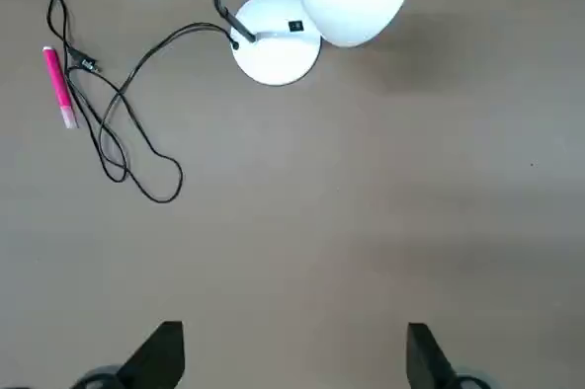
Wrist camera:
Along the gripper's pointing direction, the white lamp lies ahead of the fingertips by 17.6 centimetres.
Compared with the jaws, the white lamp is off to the right.
